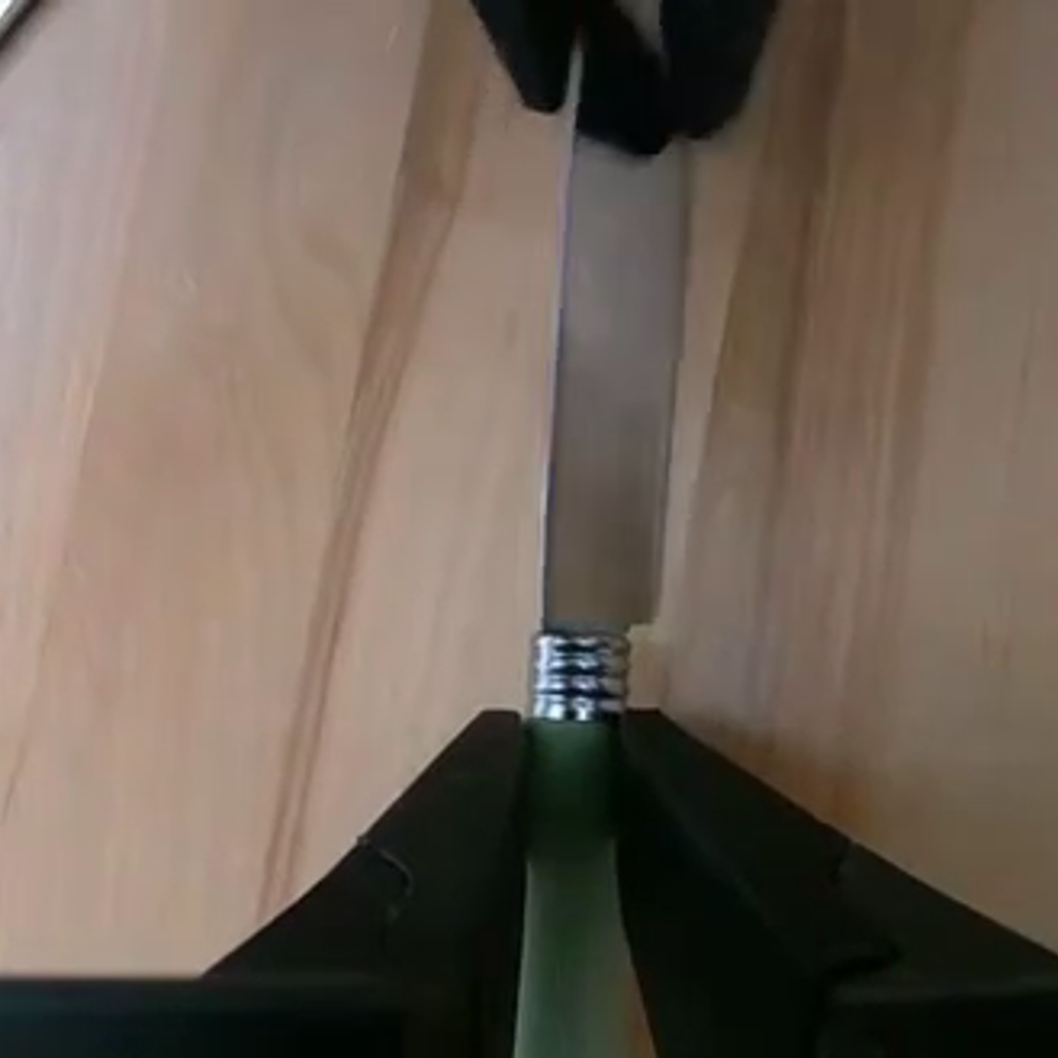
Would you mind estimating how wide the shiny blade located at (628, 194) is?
1.3 centimetres
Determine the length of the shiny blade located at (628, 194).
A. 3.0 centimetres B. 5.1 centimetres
B
